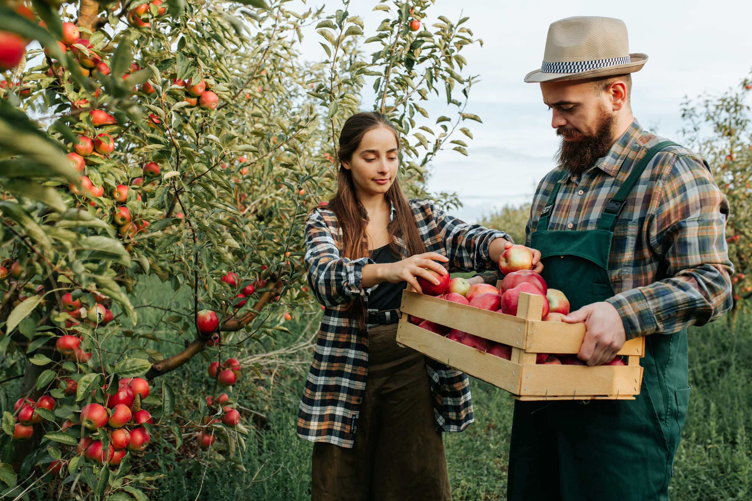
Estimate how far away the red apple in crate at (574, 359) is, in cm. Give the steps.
Endpoints: (561, 360), (585, 361)
Physical span ≈ 6.1 cm
Span in pixels = √((585 - 561)² + (361 - 360)²) = 24 px
Focal length ≈ 510 px
Depth = focal length · physical span / span in pixels = 510 · 6.1 / 24 = 129.6 cm
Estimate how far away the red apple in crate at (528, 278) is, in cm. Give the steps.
Endpoints: (501, 282), (546, 286)
Physical span ≈ 12.5 cm
Span in pixels = √((546 - 501)² + (286 - 282)²) = 45 px
Depth = focal length · physical span / span in pixels = 510 · 12.5 / 45 = 141.7 cm
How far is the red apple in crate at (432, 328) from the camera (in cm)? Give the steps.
Endpoints: (421, 322), (448, 332)
Physical span ≈ 8.5 cm
Span in pixels = √((448 - 421)² + (332 - 322)²) = 29 px
Depth = focal length · physical span / span in pixels = 510 · 8.5 / 29 = 149.5 cm
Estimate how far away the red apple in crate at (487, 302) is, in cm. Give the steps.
Endpoints: (469, 300), (500, 305)
Physical span ≈ 8.8 cm
Span in pixels = √((500 - 469)² + (305 - 300)²) = 31 px
Depth = focal length · physical span / span in pixels = 510 · 8.8 / 31 = 144.8 cm
